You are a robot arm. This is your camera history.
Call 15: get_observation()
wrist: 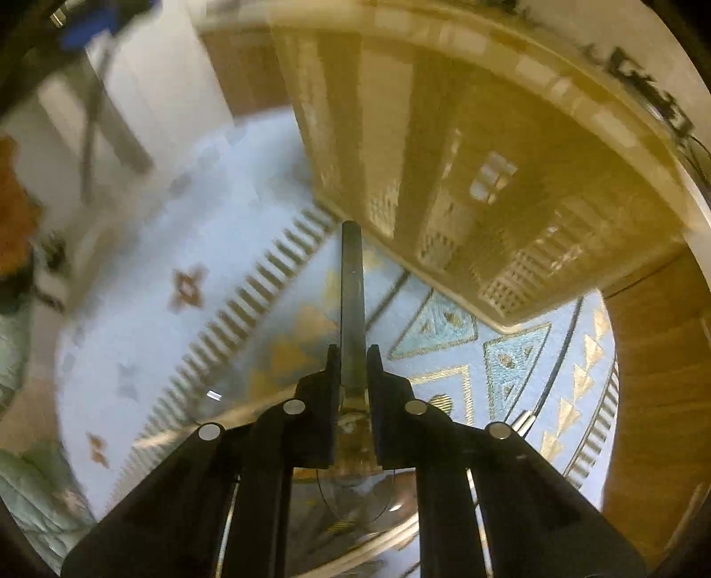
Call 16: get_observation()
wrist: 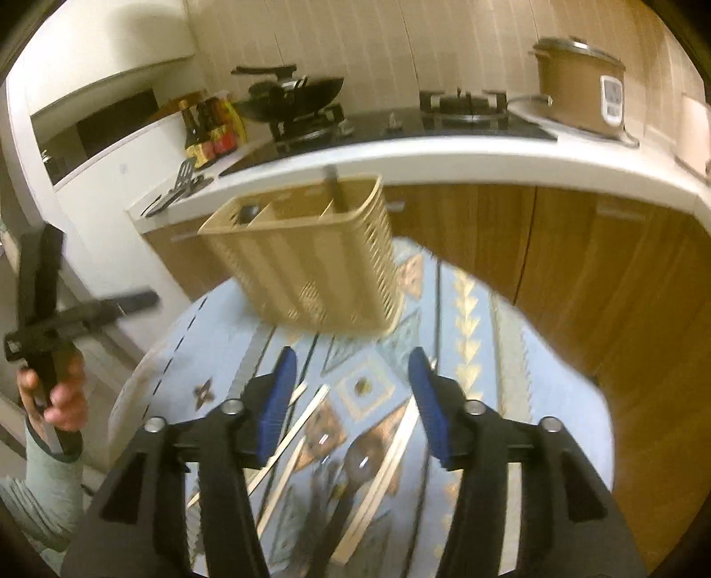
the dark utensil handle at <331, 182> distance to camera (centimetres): 24.0
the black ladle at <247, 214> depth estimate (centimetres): 29.2
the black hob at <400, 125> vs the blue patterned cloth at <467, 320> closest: blue patterned cloth
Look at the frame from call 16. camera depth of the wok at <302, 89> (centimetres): 49.0
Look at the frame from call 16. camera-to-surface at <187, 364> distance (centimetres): 32.1
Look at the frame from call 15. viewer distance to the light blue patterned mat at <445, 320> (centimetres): 16.8
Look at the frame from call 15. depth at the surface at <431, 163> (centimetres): 9.1
